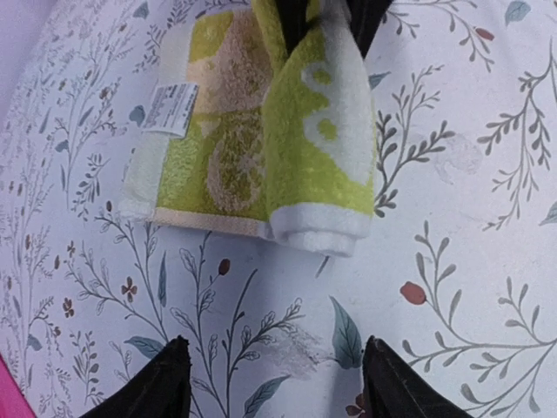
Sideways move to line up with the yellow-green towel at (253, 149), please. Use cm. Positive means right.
-1
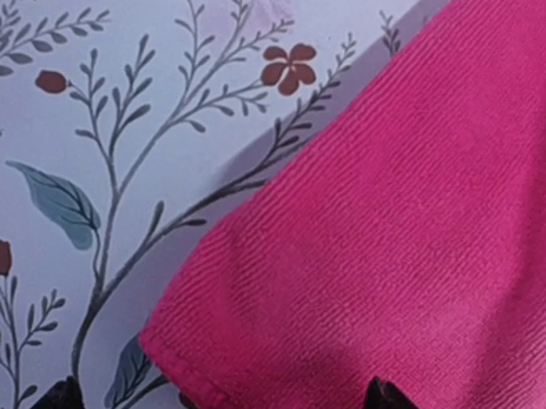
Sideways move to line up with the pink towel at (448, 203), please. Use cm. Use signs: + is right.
+5
